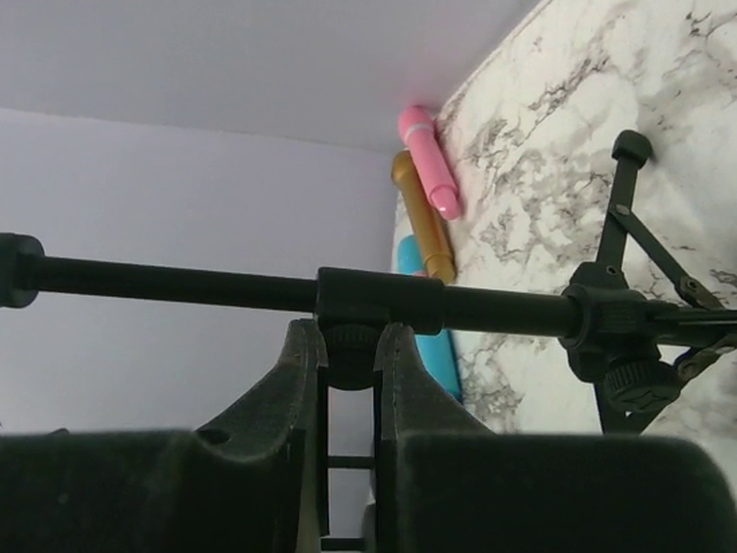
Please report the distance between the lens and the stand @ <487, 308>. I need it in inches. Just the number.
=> 6
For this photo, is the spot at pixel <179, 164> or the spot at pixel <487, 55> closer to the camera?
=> spot at pixel <487, 55>
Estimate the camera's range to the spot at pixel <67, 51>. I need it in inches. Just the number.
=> 24
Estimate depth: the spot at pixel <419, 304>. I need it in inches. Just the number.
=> 6
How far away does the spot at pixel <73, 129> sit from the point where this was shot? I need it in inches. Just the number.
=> 33
